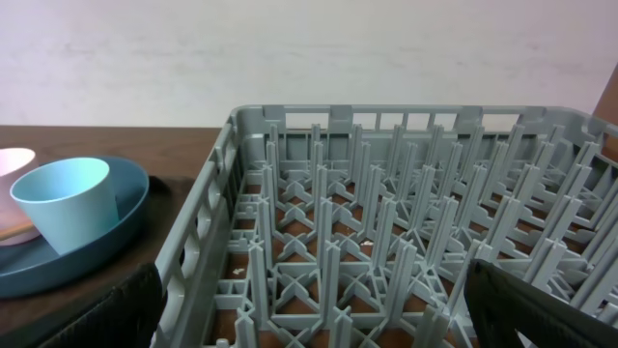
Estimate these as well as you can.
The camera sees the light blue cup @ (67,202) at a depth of 26 centimetres.
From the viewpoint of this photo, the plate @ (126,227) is 30 centimetres away.
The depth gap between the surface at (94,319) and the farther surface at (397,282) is 17 centimetres.
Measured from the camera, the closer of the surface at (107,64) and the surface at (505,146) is the surface at (505,146).
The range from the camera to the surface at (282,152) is 45 centimetres.
